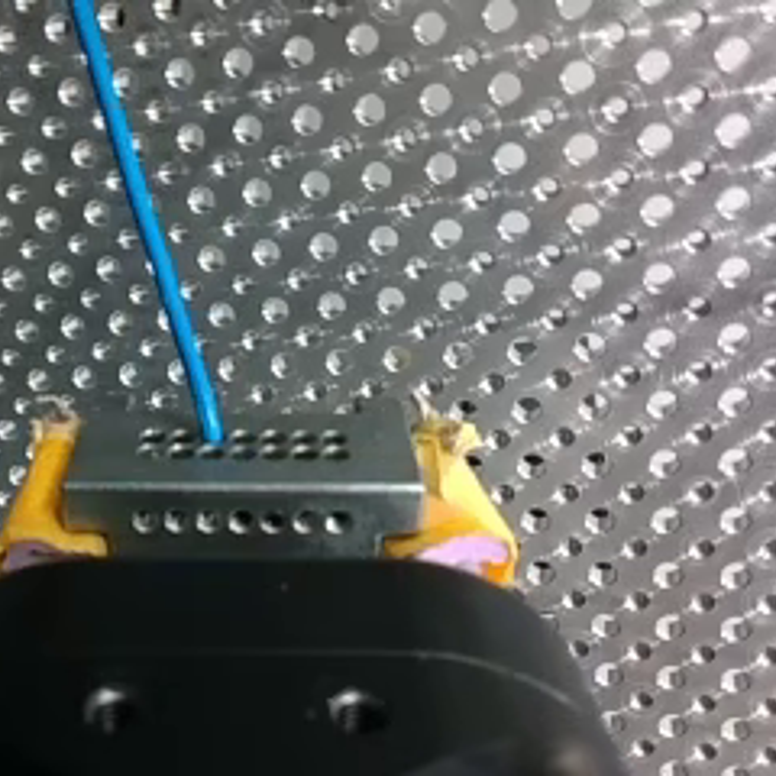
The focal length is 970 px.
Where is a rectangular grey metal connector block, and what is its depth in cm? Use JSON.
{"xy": [305, 489], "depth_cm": 11.0}
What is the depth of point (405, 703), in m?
0.07
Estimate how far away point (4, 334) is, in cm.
37.4
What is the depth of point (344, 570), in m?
0.09
